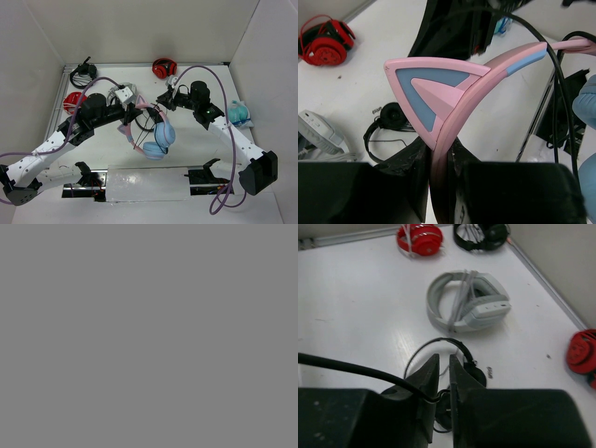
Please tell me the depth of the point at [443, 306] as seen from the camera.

The depth is 0.502 m.

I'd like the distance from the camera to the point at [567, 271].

Somewhere near 0.548 m.

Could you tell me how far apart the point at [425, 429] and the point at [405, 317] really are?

~0.414 m

